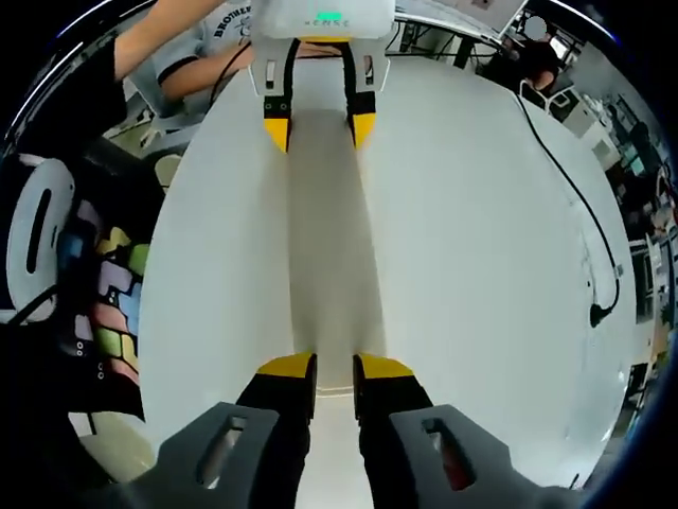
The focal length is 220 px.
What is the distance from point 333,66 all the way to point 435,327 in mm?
396

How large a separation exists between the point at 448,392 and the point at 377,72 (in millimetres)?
263

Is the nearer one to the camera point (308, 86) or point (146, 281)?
point (146, 281)

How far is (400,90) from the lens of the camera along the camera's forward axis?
25.2cm

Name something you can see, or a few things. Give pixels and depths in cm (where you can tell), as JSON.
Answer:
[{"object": "colourful floor mat", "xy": [106, 298]}, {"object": "plug", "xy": [605, 314]}, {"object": "black cable", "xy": [576, 191]}, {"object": "case", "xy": [326, 244], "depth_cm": 14.0}, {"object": "table", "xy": [478, 266], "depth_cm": 17.4}]

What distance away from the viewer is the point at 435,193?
0.640 feet

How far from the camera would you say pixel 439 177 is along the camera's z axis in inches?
7.93

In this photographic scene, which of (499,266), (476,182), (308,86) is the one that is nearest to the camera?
(499,266)

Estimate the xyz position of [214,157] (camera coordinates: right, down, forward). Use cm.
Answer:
(-13.6, -10.8, 20.7)

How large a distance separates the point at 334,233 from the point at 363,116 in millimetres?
112

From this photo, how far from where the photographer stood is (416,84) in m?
0.26

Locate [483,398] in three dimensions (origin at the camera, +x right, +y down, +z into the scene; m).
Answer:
(0.134, 0.130, 0.137)

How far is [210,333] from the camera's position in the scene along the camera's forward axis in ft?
0.50

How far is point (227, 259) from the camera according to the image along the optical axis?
0.564 ft

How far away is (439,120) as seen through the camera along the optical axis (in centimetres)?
23.2

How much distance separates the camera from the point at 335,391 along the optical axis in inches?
4.39

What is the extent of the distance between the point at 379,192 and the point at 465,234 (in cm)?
9.0

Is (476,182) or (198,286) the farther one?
(476,182)
